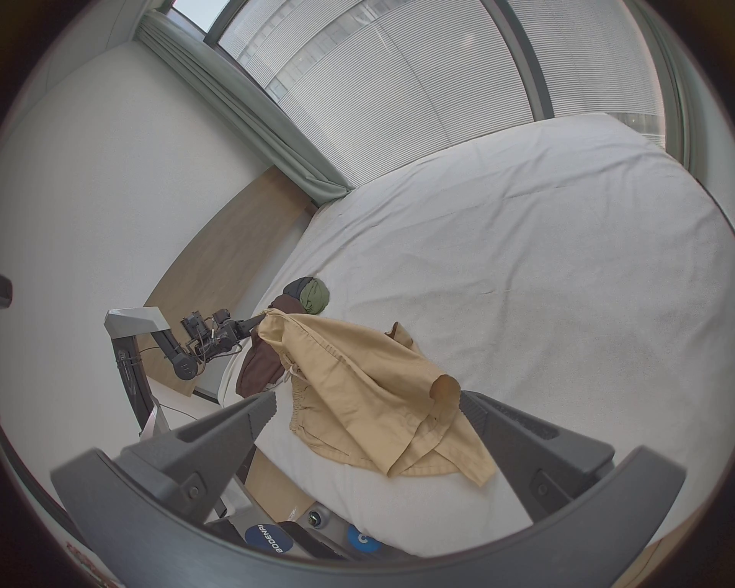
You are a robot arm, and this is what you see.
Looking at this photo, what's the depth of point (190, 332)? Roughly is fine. 38 centimeters
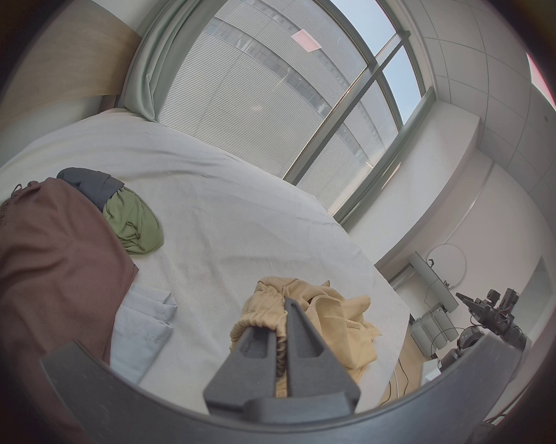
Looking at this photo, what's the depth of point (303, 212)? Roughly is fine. 94 centimeters
